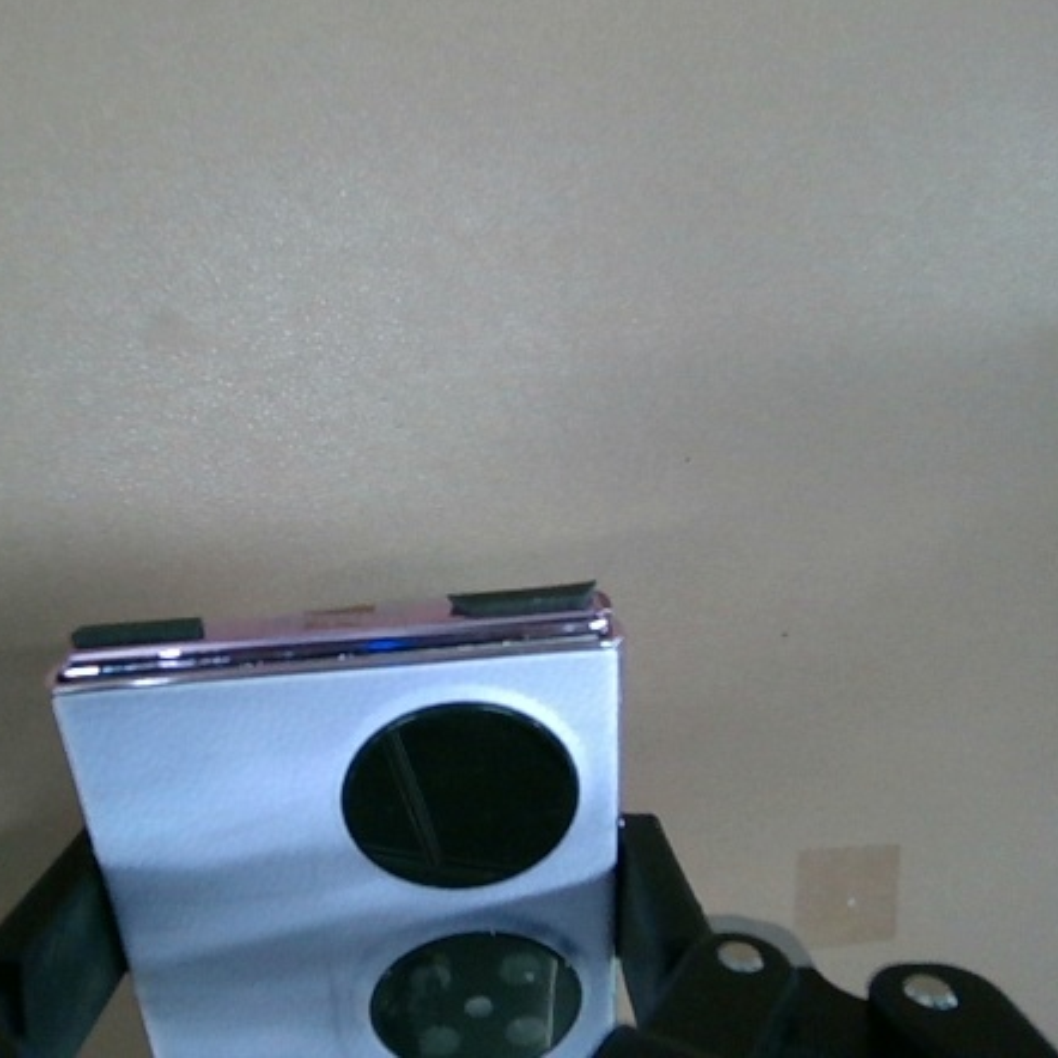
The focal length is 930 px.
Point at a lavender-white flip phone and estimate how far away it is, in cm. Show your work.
Location: (357, 831)
Opposite edges: (87, 821), (616, 821)
Size in pixels = 616 - 87 = 529 px
Physical size: about 7.4 cm
Depth = focal length * physical size / size in pixels = 930 * 7.4 / 529 = 13.0 cm
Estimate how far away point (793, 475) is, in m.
0.22
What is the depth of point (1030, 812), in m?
0.24
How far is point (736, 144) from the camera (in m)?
0.21
